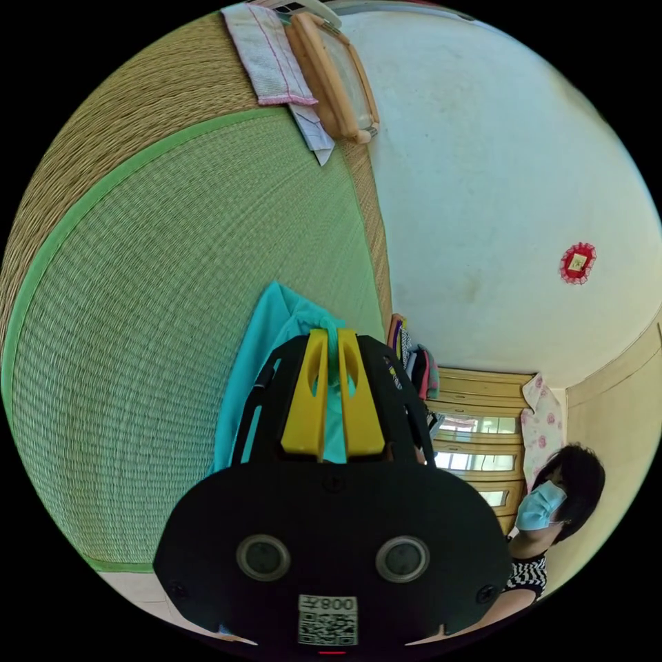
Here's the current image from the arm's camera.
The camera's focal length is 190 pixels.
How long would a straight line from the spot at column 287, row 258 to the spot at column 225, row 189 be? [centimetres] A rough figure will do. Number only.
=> 18
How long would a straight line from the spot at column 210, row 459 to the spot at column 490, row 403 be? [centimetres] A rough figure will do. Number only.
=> 315
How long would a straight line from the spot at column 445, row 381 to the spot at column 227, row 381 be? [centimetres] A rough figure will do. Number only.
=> 293
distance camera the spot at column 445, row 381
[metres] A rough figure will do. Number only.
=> 2.51
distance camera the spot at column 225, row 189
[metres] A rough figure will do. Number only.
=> 0.20
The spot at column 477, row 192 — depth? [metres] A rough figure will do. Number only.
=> 0.69
